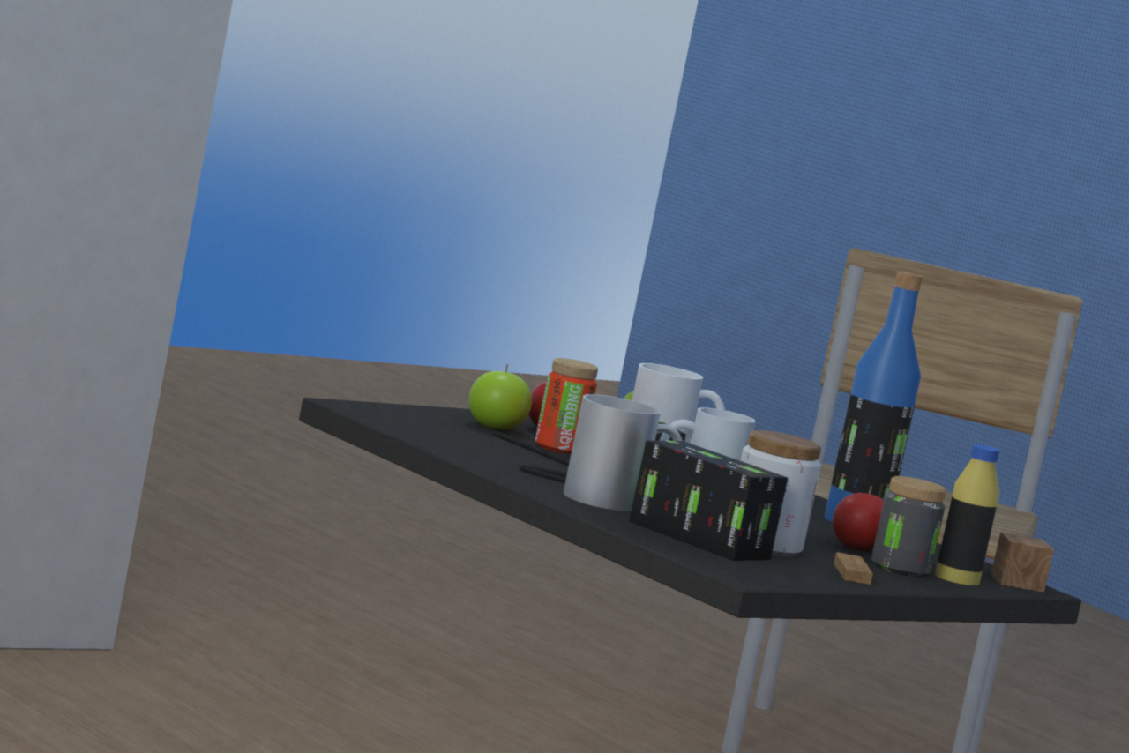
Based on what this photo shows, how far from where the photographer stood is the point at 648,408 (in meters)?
3.702

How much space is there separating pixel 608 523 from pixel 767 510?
0.177 metres

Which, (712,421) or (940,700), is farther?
(940,700)

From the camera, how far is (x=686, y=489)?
3542mm

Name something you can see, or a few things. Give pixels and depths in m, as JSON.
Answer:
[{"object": "bottle", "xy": [970, 519], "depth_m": 3.617}]

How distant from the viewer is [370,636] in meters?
5.902

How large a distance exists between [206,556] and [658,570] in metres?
2.924

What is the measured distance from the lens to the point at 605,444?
11.935ft

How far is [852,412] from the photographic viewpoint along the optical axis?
3.838m

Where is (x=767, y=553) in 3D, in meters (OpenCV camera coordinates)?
(0.218, 0.190, 3.534)

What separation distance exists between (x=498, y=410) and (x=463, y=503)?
10.963 feet

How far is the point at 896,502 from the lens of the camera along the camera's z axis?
11.808ft

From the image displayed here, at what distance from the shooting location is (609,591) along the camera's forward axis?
6.697m

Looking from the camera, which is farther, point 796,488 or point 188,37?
point 188,37

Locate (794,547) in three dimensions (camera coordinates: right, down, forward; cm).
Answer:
(25.0, 18.6, 357.6)

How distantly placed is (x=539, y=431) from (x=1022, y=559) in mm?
627

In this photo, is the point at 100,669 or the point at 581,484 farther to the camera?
the point at 100,669

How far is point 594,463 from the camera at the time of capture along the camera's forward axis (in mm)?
3644
